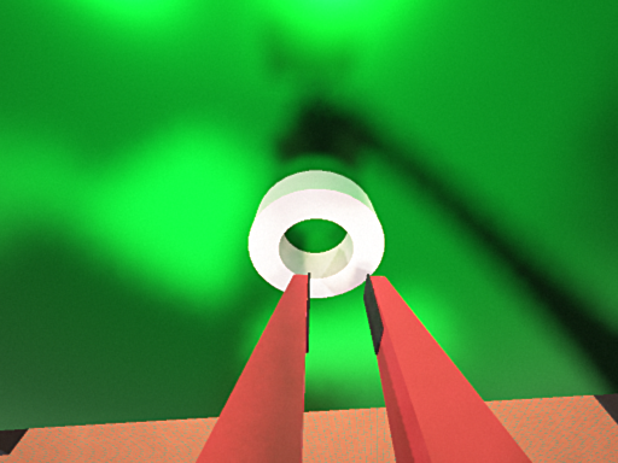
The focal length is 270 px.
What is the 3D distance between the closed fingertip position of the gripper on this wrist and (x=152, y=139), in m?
0.093

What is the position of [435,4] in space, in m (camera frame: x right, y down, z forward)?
(0.039, -0.071, 0.083)

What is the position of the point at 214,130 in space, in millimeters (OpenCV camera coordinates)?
(-37, -39, 104)

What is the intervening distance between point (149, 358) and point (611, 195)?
279 millimetres

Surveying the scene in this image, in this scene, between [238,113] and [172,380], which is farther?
[172,380]

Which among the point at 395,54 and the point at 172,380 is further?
the point at 172,380

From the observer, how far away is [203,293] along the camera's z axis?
0.502 feet

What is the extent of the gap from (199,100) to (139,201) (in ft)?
0.183

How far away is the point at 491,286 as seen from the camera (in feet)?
0.488

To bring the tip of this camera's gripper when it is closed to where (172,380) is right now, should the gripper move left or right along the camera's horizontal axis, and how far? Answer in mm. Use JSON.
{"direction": "left", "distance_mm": 116}

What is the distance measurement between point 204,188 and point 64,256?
0.090m

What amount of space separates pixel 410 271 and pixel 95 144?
156 millimetres

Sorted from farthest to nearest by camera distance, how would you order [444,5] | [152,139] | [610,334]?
[610,334] > [152,139] > [444,5]

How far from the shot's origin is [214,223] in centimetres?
12.7

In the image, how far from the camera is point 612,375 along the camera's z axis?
0.197 meters

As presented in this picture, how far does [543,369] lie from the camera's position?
0.635ft

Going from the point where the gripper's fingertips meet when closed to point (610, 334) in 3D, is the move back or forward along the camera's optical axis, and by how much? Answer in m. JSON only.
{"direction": "forward", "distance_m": 0.071}

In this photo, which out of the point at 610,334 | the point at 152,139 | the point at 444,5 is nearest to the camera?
the point at 444,5

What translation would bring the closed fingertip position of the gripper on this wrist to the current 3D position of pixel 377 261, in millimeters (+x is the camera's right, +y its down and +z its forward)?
(19, -8, 14)

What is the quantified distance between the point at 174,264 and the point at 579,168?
193 mm

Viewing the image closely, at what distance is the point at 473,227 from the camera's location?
0.418ft

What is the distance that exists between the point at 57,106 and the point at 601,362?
34.4cm

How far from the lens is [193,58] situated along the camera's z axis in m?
0.091

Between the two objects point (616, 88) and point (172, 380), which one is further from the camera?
point (172, 380)

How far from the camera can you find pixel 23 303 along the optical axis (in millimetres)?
158

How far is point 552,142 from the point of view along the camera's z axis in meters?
0.106

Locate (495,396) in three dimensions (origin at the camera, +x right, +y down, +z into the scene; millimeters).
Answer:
(151, 133, 215)
